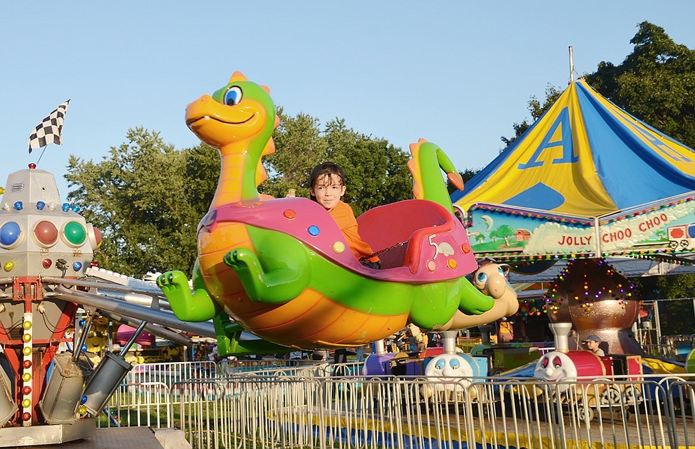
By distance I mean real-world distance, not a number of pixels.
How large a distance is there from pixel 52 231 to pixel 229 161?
207 inches

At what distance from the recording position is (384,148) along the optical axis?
30812 mm

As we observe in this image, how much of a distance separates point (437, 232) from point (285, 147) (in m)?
28.8

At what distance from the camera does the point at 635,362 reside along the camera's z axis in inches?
379

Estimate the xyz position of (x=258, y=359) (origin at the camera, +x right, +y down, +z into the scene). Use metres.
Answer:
(-2.42, 3.69, 20.80)

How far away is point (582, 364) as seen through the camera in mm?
9141

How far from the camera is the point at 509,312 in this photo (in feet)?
14.8

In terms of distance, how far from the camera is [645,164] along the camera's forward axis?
10.4 metres

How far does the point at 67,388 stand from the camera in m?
7.68

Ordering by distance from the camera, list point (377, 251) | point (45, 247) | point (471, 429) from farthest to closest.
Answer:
point (45, 247) > point (471, 429) > point (377, 251)

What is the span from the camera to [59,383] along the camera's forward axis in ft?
25.1

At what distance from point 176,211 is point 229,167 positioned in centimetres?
2703

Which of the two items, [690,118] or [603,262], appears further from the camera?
[690,118]

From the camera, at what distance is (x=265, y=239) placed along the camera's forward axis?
302 centimetres

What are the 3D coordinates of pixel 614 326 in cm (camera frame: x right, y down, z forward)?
(381, 145, 1085)

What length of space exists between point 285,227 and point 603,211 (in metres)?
7.49

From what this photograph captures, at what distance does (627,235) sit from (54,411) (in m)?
7.04

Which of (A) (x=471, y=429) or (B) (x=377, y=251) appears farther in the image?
(A) (x=471, y=429)

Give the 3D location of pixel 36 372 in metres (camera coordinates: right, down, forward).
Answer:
(-3.20, 1.53, 7.84)

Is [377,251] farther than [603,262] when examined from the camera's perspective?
No

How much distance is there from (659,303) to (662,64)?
897 centimetres

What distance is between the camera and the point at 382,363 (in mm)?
12945

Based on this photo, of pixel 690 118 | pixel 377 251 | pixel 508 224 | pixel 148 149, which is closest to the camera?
pixel 377 251
